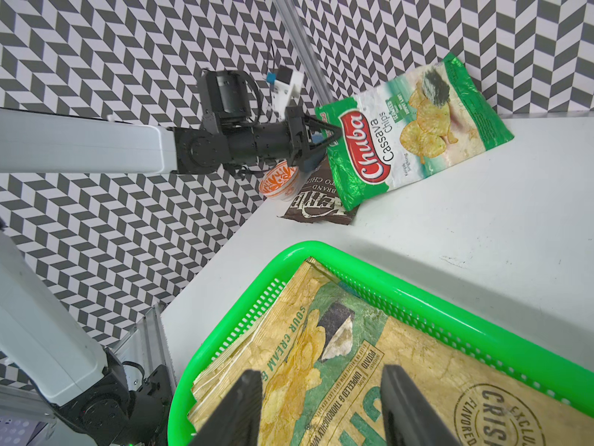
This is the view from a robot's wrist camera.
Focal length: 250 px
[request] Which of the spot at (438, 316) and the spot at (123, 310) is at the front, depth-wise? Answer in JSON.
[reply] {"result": "spot at (438, 316)"}
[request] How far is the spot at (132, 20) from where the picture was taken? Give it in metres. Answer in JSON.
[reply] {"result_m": 0.493}
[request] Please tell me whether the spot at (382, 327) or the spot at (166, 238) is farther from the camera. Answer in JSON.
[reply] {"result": "spot at (166, 238)"}
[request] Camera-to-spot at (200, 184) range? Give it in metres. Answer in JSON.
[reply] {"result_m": 0.632}
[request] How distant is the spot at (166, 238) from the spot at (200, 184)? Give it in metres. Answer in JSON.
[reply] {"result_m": 0.151}
